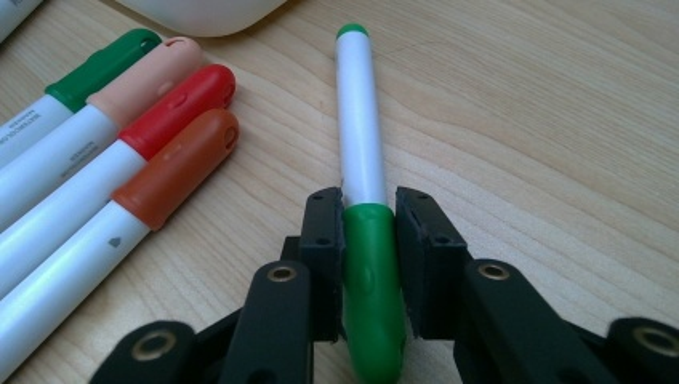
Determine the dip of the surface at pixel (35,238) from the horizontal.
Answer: 22°
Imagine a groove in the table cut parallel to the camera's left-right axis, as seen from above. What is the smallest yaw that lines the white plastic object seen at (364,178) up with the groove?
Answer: 88°
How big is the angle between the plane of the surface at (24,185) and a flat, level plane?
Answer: 35°
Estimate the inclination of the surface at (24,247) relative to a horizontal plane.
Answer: 22°
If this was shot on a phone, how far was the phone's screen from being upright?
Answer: 61°
